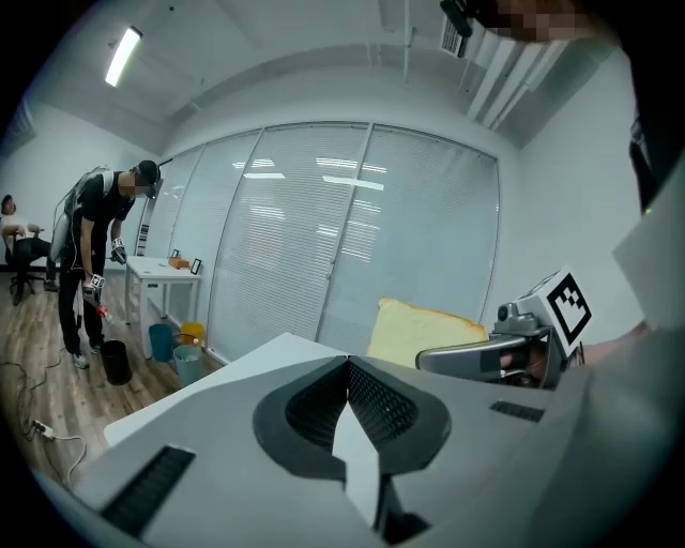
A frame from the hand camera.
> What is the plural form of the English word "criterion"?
The plural form of "criterion" is "criteria".
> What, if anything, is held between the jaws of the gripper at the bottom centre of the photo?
Nothing appears to be held.
> How long would a straight line from the bread at (x=420, y=332) to pixel (x=272, y=165) be?
157.5 centimeters
> I'd like to know the distance between pixel (x=375, y=294) and pixel (x=416, y=323).
86.2 centimeters
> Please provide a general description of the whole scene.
The photo shows a white-walled room with a wood-look floor and large glass panels with blinds, seen through a wide-angle lens. A gripper fills the foreground, and another device with a black-and-white marker is beside a slice of bread on the right. On the left, a person in dark clothing and a cap stands near a white table and several coloured bins, while another person sits in a chair farther back.
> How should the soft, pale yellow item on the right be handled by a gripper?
It should be gripped lightly and evenly, so that it is not squashed or torn.
